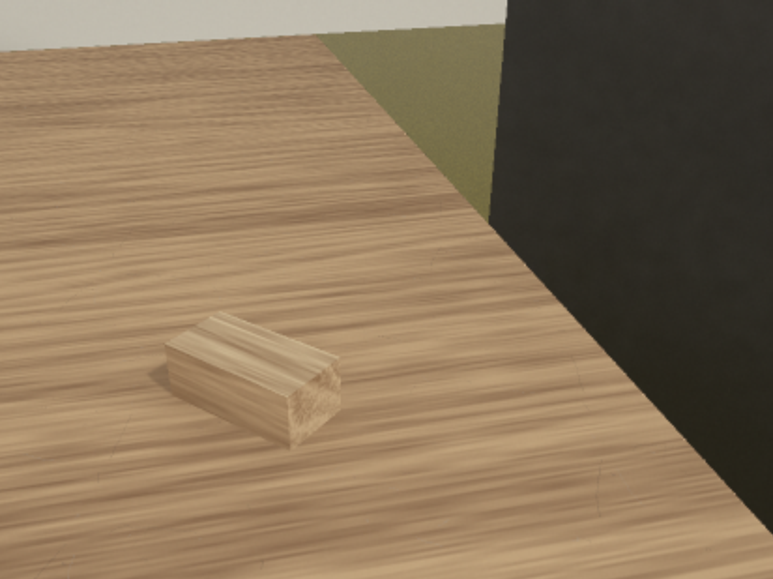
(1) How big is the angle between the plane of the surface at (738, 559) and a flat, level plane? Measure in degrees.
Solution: 0
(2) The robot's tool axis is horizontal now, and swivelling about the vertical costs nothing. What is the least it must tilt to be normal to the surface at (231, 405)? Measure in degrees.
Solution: 0
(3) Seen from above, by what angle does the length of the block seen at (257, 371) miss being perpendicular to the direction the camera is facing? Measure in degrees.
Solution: 33
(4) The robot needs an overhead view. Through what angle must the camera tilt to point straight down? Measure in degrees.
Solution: 62
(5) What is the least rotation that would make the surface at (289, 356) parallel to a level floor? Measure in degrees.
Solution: 0
